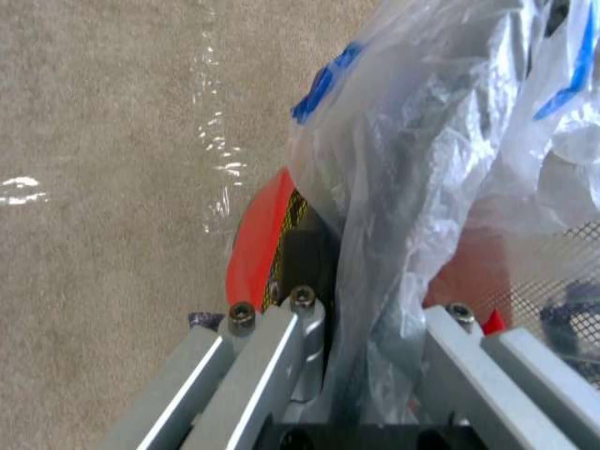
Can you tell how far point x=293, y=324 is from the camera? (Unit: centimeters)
Approx. 8.8 centimeters
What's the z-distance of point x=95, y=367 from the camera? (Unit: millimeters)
Approx. 360 millimeters
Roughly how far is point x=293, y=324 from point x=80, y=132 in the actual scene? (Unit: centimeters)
Approx. 40.6 centimeters
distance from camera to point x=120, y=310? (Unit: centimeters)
Approx. 37.4 centimeters
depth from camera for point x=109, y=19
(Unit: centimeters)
Approx. 39.3 centimeters
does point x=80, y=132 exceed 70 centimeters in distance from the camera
No
